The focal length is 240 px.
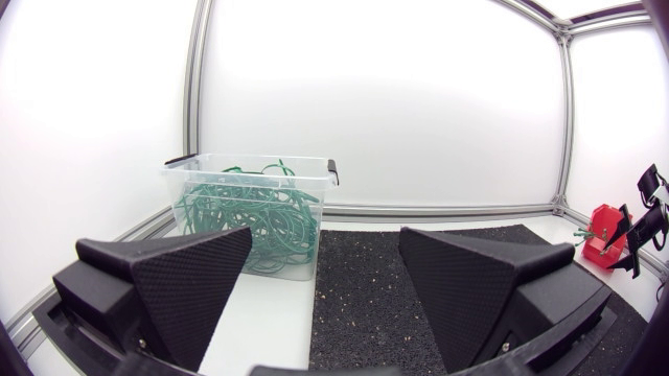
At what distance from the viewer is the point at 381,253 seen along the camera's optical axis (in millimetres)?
424

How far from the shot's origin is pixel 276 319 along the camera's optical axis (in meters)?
0.260

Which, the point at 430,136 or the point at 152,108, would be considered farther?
the point at 430,136

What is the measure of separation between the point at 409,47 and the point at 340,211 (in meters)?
0.481

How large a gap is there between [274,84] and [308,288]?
1.602 ft

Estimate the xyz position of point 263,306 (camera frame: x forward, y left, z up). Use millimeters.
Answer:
(281, 84, -188)

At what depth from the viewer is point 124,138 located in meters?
0.342

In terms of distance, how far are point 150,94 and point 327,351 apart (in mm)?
570

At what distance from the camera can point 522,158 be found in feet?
1.994

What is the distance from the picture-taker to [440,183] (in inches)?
24.74

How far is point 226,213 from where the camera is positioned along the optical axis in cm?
32.1

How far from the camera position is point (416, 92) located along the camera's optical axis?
57.9 cm

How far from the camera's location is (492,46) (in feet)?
1.761

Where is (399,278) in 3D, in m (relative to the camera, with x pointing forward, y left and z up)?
(0.341, -0.121, -0.175)

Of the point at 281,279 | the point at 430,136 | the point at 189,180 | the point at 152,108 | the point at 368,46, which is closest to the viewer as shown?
the point at 189,180

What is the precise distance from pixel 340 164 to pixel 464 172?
1.238ft

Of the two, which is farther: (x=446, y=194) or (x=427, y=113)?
(x=446, y=194)

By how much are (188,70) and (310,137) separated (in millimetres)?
390

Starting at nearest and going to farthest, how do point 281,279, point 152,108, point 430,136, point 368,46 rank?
point 281,279 < point 152,108 < point 368,46 < point 430,136

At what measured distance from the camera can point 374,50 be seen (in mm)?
558

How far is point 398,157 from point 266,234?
0.424 m

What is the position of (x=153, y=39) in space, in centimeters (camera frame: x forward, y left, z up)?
(36.4, 38.1, 29.2)

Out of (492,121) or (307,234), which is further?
(492,121)
